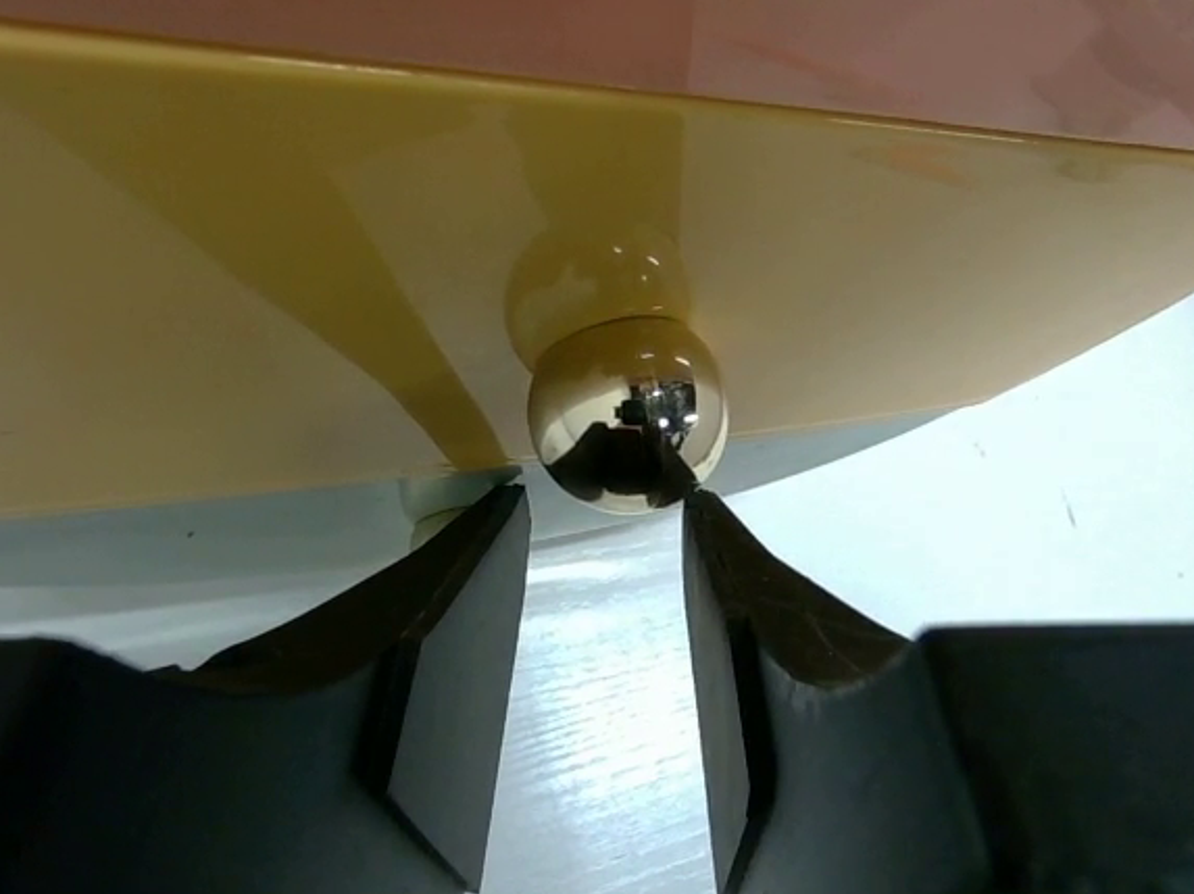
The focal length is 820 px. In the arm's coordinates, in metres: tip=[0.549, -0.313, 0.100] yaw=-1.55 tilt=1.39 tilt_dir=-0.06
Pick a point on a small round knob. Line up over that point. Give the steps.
Small round knob: at (628, 407)
Spot straight below the gripper: (596, 510)
Error right in the image ≈ -0.019 m, after correcting for the viewing angle (in raw pixels, the point is right of the landing spot)
Error up in the image ≈ -0.014 m, after correcting for the viewing angle (in raw pixels, the point is above the landing spot)
Image right, in the arm's axes = (cos(yaw), sin(yaw)) = (cos(-1.55), sin(-1.55)) = (0.021, -1.000)
Image up, in the arm's axes = (-sin(yaw), cos(yaw)) = (1.000, 0.021)
Move = error right * image right + error up * image up = -0.019 * (0.021, -1.000) + (-0.014) * (1.000, 0.021) = (-0.014, 0.019) m
Target = tip + move = (0.549, -0.313) + (-0.014, 0.019) = (0.535, -0.294) m
Distance to move = sqrt((-0.014)^2 + 0.019^2) = 0.024 m
Lined up before moving (within 0.02 m)? 0.024 >= 0.02, so no
